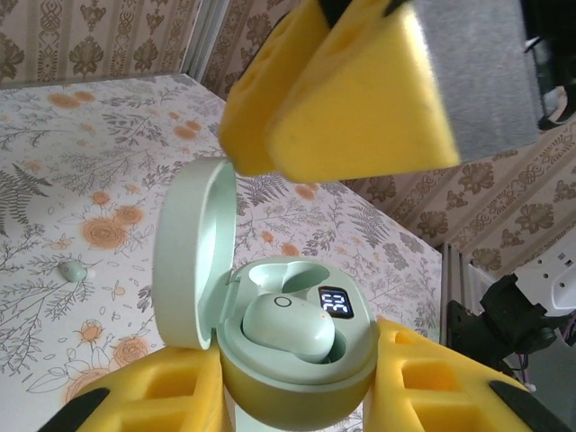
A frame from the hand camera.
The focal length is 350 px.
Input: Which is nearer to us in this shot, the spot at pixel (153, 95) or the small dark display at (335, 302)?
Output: the small dark display at (335, 302)
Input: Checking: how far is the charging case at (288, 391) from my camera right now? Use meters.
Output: 0.069 m
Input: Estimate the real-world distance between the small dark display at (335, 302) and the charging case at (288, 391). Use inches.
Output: 1.2 in
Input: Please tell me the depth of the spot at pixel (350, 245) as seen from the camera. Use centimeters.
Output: 60.0 cm
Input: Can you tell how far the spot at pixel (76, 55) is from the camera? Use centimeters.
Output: 58.0 cm
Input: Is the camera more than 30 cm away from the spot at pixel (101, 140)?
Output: yes
